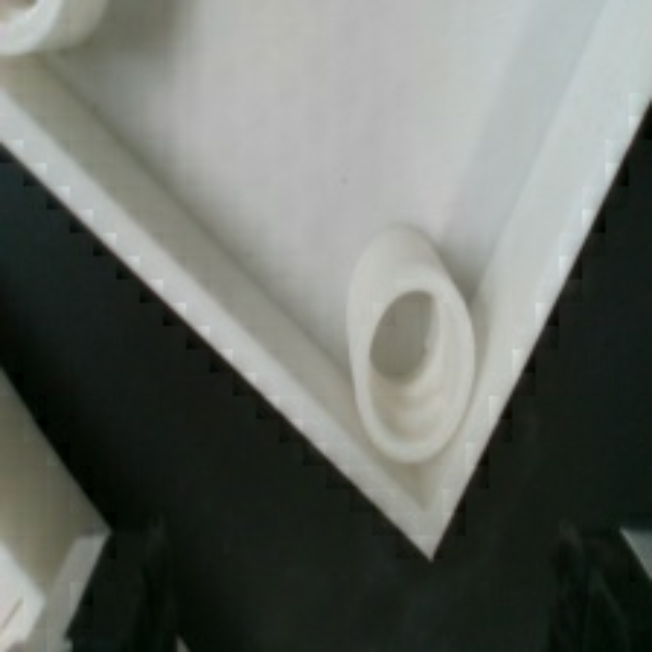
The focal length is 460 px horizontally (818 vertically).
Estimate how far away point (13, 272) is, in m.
0.139
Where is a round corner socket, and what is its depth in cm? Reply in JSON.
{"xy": [411, 417], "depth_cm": 13.4}
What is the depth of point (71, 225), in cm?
13.8
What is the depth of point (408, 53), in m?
0.132
